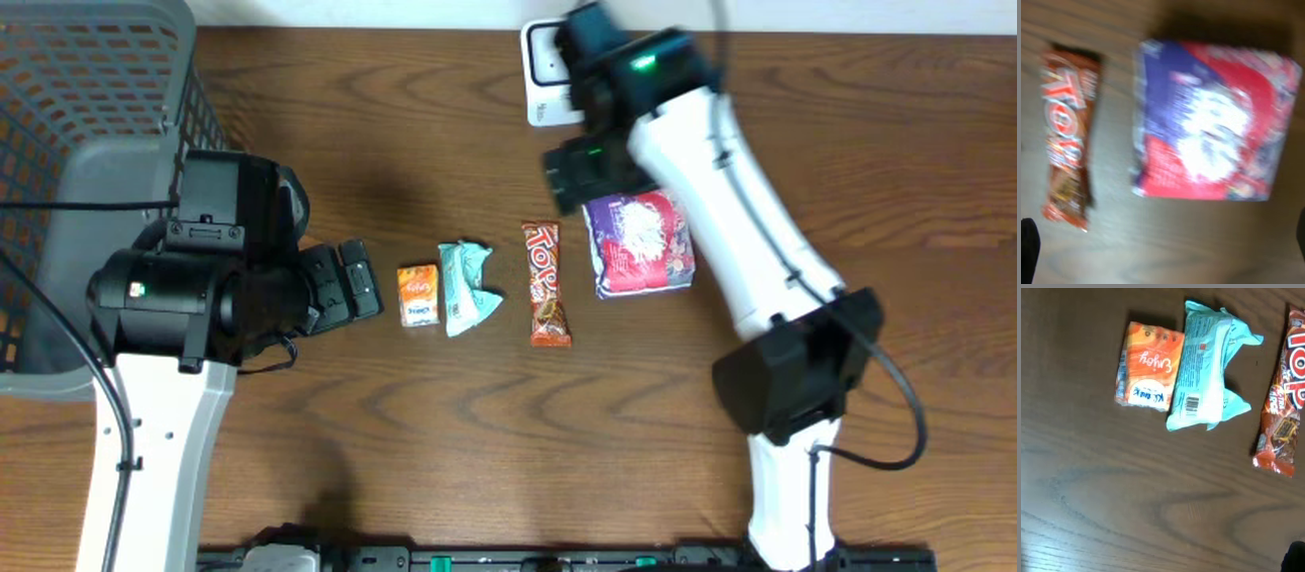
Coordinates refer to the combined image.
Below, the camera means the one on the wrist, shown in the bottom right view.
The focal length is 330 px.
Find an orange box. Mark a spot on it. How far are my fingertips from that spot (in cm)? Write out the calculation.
Where the fingertips would meet: at (1121, 559), depth ~ 9.5 cm
Orange box: at (1150, 367), depth ~ 29.7 cm
Ahead = object depth - fingertip depth = 29.7 - 9.5 = 20.2 cm
Right of the fingertips ~ 2.5 cm
Down from the fingertips ~ -10.2 cm
Straight-line distance = sqrt(ahead**2 + right**2 + down**2) = sqrt(20.2**2 + 2.5**2 + (-10.2)**2) = 22.8 cm
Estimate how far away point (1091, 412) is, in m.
0.328
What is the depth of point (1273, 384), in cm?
35.7
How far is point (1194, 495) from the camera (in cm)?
36.8
